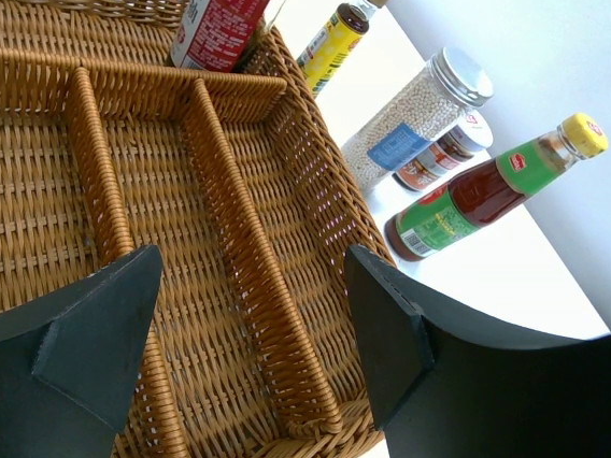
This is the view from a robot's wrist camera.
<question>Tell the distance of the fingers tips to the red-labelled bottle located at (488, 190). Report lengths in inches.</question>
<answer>10.8 in</answer>
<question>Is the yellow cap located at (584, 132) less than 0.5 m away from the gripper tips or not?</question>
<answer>yes</answer>
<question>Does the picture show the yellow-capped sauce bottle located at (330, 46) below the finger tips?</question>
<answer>no</answer>
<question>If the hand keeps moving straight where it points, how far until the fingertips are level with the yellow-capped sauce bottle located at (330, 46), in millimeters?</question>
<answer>294 mm</answer>
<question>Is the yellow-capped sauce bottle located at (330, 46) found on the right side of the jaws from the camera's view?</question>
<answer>yes</answer>
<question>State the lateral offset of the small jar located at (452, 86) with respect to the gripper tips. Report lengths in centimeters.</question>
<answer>right 15.6 cm</answer>
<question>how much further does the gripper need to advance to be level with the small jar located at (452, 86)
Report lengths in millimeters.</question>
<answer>206 mm</answer>
